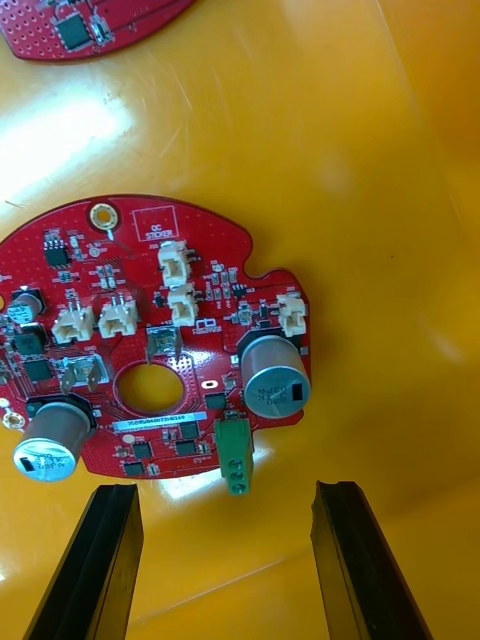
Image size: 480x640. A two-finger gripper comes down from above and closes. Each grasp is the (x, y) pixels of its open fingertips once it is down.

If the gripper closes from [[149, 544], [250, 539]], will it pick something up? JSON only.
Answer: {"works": false, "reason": "misses"}

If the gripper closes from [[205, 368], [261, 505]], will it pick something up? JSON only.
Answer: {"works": false, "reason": "blocked"}

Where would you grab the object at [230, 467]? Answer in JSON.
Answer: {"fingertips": [[182, 450], [288, 441]]}

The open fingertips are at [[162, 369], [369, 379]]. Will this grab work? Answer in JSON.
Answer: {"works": true}

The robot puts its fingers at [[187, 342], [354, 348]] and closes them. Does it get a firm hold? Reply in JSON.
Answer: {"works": true}

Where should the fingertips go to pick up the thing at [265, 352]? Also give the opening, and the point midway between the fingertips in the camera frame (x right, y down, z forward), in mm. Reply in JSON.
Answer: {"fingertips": [[197, 347], [344, 342]], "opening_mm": 38, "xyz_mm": [11, 9, 101]}

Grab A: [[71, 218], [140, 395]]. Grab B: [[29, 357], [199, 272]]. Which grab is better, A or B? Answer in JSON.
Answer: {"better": "A", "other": "blocked"}

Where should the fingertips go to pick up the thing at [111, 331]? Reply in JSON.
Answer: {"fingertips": [[87, 265], [111, 364]]}

